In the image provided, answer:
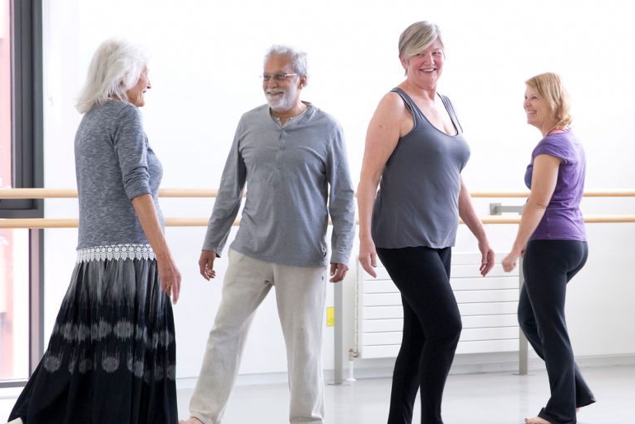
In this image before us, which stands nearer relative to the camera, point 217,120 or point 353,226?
point 353,226

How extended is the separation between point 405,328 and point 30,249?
137 inches

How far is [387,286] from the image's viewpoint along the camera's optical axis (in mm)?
9954

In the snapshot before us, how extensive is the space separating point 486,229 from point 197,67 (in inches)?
81.0

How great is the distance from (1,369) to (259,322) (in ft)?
5.08

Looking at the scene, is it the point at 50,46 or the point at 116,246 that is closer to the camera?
the point at 116,246

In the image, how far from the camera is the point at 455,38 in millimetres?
10475

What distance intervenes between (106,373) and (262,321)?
13.3ft

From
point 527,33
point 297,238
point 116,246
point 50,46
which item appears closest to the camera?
point 116,246

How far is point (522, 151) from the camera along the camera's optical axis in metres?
10.7

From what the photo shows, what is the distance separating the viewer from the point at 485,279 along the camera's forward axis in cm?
1038

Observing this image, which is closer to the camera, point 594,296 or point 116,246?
point 116,246

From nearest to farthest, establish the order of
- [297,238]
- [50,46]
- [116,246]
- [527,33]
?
[116,246] < [297,238] < [50,46] < [527,33]

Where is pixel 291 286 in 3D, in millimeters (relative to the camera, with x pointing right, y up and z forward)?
(-85, -239, 6921)

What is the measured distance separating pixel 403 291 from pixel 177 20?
332 centimetres

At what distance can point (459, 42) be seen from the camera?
10.5m

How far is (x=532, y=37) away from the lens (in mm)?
10800

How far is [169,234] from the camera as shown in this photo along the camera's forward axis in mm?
9401

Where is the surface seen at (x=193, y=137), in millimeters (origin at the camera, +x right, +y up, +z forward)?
(-540, 324, 9405)

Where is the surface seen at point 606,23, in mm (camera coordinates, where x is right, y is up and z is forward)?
(1499, 978, 11133)

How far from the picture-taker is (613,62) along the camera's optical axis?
1117 centimetres

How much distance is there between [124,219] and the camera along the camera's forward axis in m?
5.78

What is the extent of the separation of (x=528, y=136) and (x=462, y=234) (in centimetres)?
61
